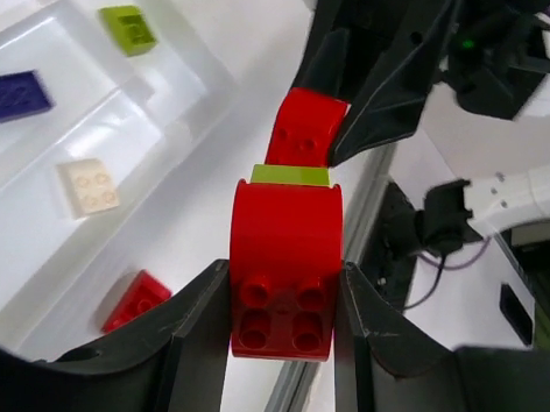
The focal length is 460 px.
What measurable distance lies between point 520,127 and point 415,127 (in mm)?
613

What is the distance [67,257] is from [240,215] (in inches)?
11.07

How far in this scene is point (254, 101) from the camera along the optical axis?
574 millimetres

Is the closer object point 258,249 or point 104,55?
point 258,249

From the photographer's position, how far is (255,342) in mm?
138

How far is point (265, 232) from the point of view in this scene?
0.131m

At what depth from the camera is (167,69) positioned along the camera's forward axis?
1.598 ft

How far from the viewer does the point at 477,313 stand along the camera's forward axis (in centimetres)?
84.5

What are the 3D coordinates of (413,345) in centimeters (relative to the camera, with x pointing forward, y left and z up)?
(7.9, -2.5, -2.5)

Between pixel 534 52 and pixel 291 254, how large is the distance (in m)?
0.328

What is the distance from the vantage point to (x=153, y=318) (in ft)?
0.315

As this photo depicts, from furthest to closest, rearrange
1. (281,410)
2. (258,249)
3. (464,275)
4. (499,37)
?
(464,275) > (281,410) > (499,37) > (258,249)

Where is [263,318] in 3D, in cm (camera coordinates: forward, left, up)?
(13.6, 0.3, -3.4)

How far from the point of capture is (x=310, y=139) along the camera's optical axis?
241 millimetres

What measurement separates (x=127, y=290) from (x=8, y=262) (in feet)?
0.299

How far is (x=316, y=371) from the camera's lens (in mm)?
512

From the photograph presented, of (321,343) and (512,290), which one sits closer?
(321,343)

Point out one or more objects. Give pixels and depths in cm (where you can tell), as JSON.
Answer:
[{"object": "blue brick", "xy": [0, 97], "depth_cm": 35.6}, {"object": "lime green brick", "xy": [290, 175]}, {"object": "red rounded brick", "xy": [281, 270], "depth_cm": 13.2}]
